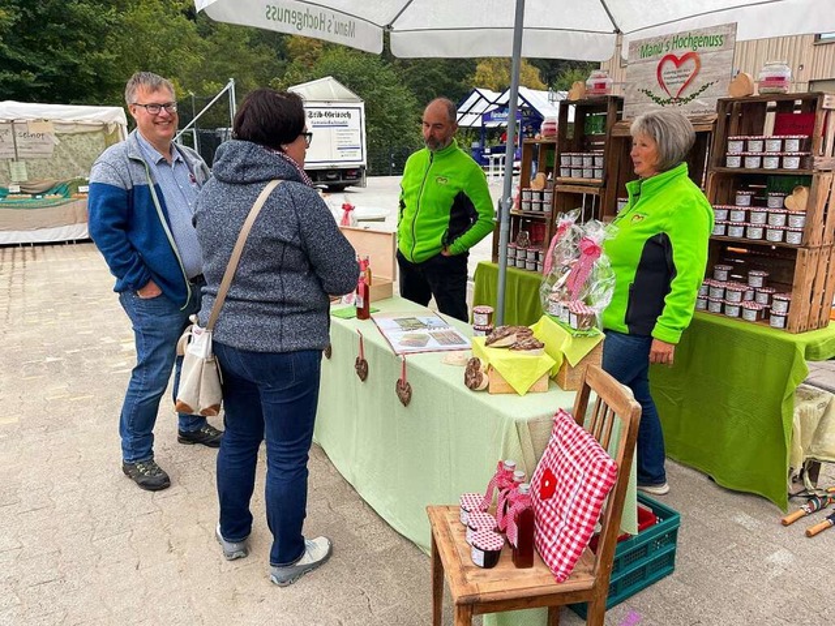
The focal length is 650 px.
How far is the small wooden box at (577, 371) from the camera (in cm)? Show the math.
Edges: (602, 340), (560, 387)
Physical size ≈ 20.7 cm
Apparent size = sqrt((602 - 560)^2 + (387 - 340)^2) = 63 px
Distance = focal length * physical size / apparent size = 650 * 20.7 / 63 = 213.6 cm
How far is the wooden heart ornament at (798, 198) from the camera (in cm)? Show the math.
Edges: (797, 186), (797, 211)
Physical size ≈ 11.5 cm
Apparent size = 211 - 186 = 25 px
Distance = focal length * physical size / apparent size = 650 * 11.5 / 25 = 299.0 cm
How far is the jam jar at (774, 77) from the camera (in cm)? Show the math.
Edges: (758, 77), (791, 77)
Physical size ≈ 15.0 cm
Apparent size = 791 - 758 = 33 px
Distance = focal length * physical size / apparent size = 650 * 15.0 / 33 = 295.5 cm
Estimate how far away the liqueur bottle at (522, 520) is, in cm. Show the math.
Edges: (523, 483), (523, 568)
Physical size ≈ 22.2 cm
Apparent size = 568 - 483 = 85 px
Distance = focal length * physical size / apparent size = 650 * 22.2 / 85 = 169.8 cm
